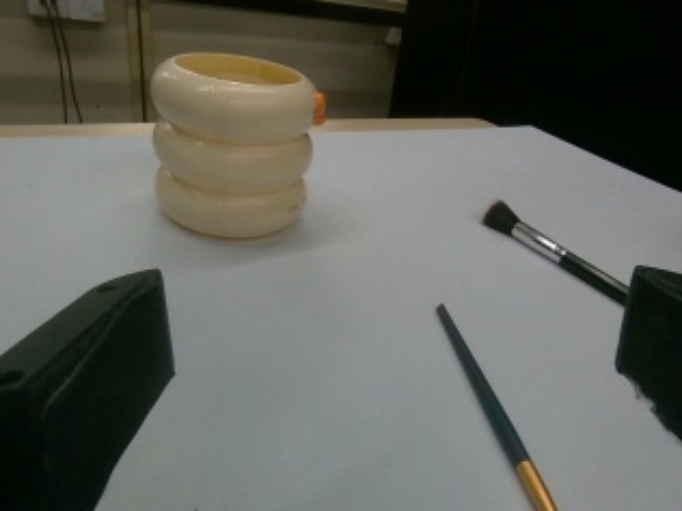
- Estimate the camera's range to the spot at [590, 210]. Use m. Roughly is fine.
- around 0.47 m
- How far into the scene is the spot at [197, 246], counting from the camera, in m? Roughly is fine.
- around 0.30 m
- How much distance separates the camera from the spot at [281, 111], in m? Roughly is fine.
- around 0.27 m
- Looking at this photo, would you say the spot at [633, 212] is nearer to the camera than the spot at [44, 63]?
- yes
- Which of these is closer to the viewer: the spot at [175, 473] or the spot at [594, 201]?
- the spot at [175, 473]
- Could you tell me how far apart the spot at [175, 473] and the spot at [197, 246] really are, in m? Roughly is fine.
- around 0.15 m
